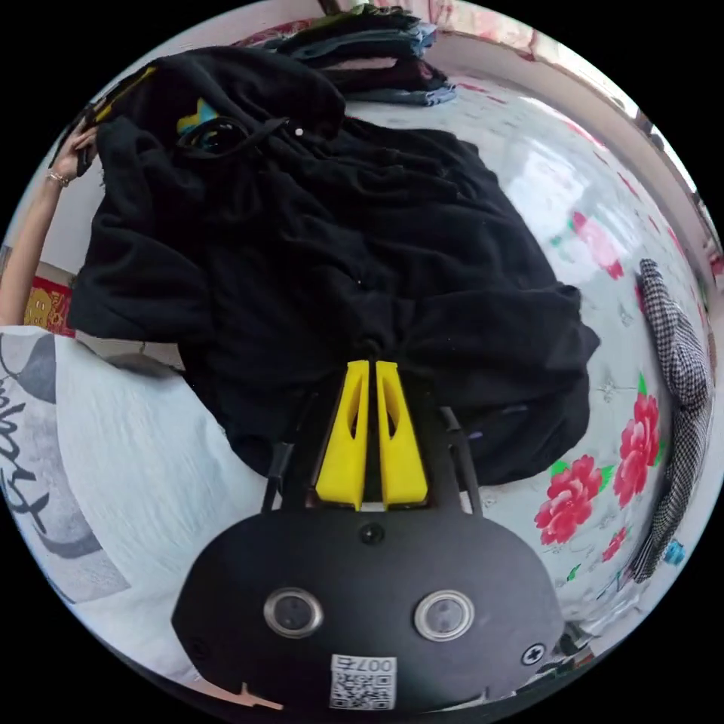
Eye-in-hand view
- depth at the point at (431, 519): 4.5 cm
